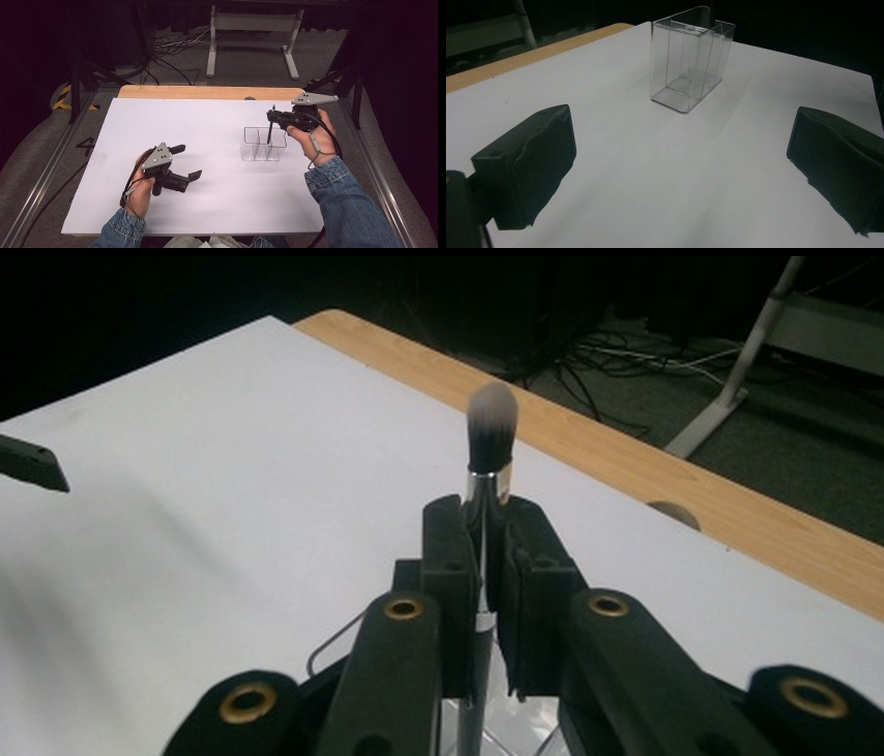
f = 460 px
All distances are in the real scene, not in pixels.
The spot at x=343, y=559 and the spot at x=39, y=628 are 204 millimeters apart.
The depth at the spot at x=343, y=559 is 342 millimeters.
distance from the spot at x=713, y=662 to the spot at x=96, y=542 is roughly 448 millimeters
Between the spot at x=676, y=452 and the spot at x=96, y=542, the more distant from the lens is the spot at x=676, y=452.
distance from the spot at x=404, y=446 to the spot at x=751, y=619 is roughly 299 millimeters
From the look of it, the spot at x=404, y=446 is 429 millimeters from the camera.
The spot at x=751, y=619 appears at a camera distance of 306 millimeters.
